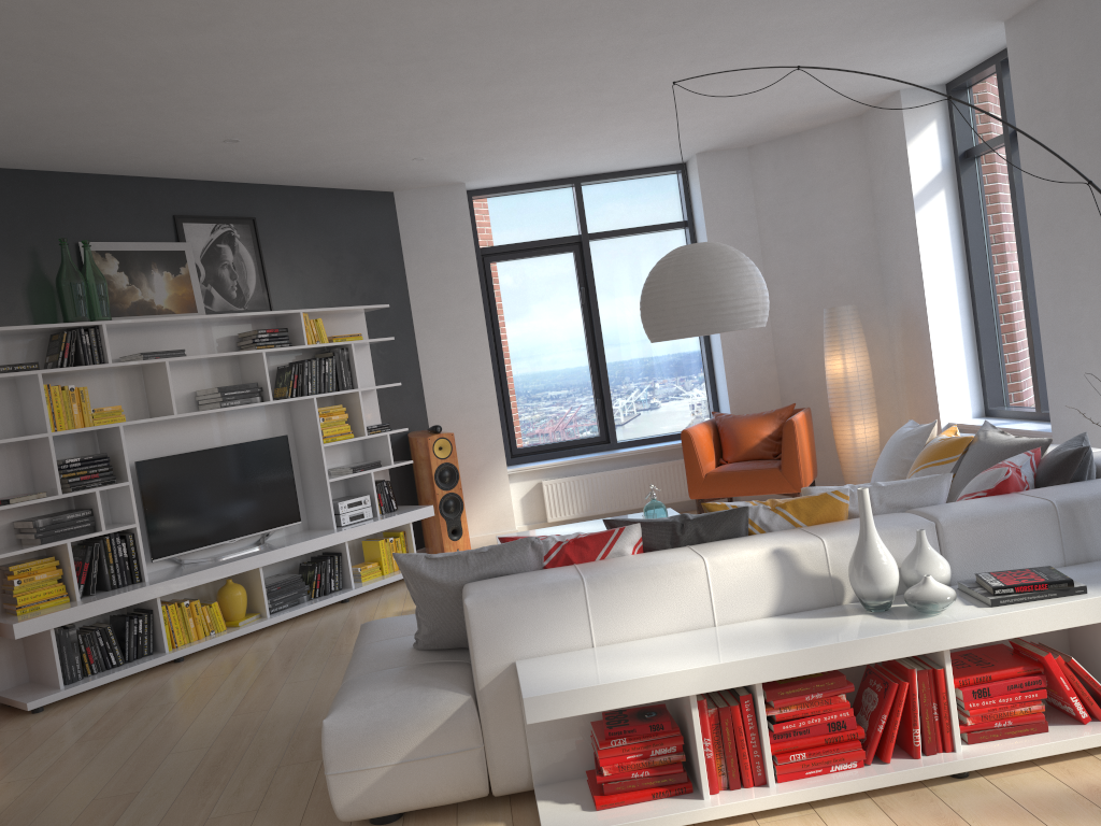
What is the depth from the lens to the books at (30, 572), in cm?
531.2
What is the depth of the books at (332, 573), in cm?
669.2
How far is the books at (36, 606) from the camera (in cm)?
530.4
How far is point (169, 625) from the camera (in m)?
5.696
